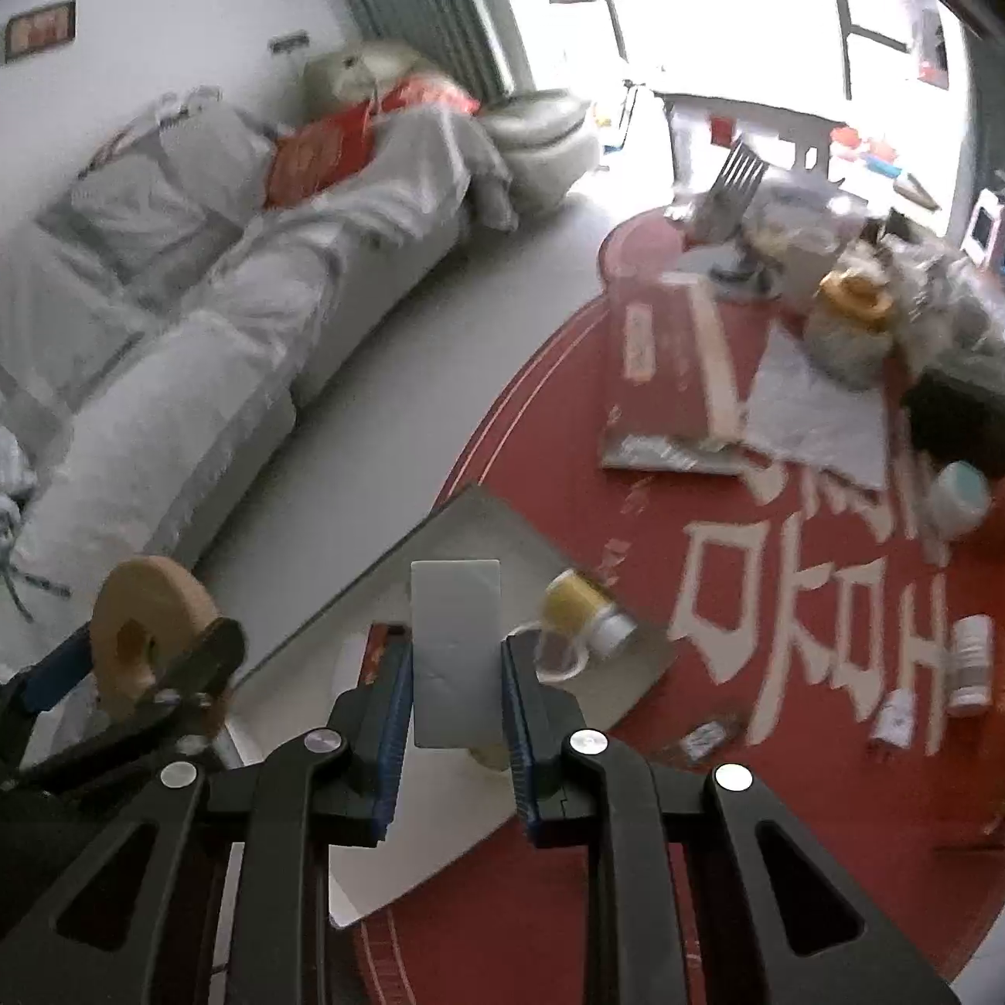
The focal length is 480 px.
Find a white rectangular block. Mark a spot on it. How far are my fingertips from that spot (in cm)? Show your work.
Where the fingertips would meet: at (460, 659), depth: about 12.9 cm
White rectangular block: at (454, 598), depth: about 12.0 cm
Ahead = object depth - fingertip depth = 12.0 - 12.9 = -0.9 cm
Right of the fingertips: about -0.2 cm
Down from the fingertips: about -1.9 cm
Distance = sqrt(ahead^2 + right^2 + down^2) = sqrt((-0.9)^2 + (-0.2)^2 + (-1.9)^2) = 2.1 cm
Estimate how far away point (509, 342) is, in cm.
124.1
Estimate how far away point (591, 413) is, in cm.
42.8
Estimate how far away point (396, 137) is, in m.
1.018
